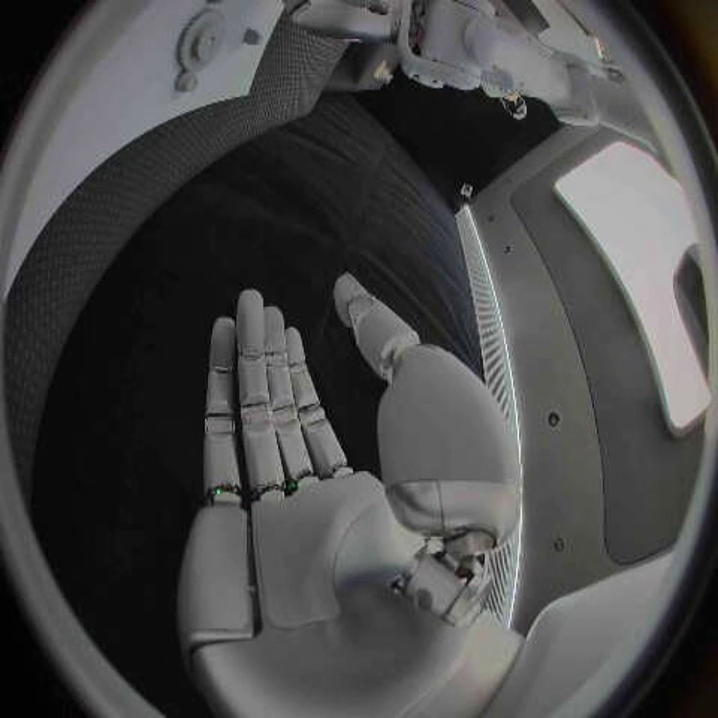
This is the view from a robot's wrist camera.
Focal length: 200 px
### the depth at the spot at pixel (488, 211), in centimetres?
Depth: 205.5 centimetres.

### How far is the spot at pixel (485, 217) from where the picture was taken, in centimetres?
206.0 centimetres, roughly.

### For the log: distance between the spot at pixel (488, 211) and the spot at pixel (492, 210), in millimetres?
They're about 66 millimetres apart.

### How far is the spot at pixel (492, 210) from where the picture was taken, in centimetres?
Approximately 201.6 centimetres.

